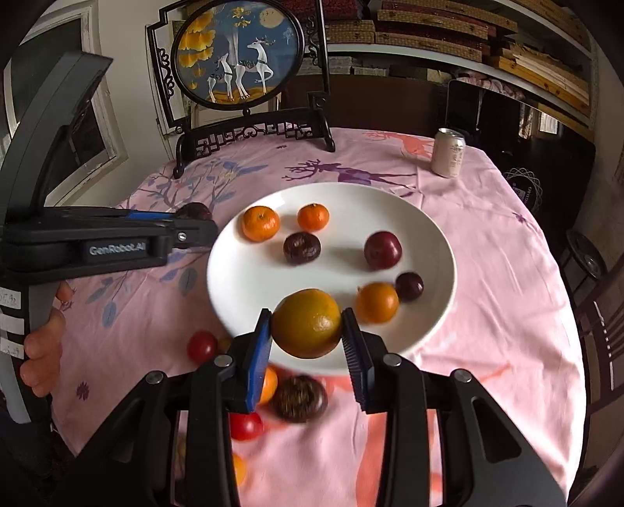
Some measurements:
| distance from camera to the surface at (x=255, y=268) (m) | 0.261 |
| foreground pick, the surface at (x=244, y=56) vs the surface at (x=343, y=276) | surface at (x=343, y=276) |
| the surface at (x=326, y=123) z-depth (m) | 0.492 |
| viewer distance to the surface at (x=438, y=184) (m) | 0.374 |
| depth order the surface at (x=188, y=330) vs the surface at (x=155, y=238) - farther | surface at (x=188, y=330) |
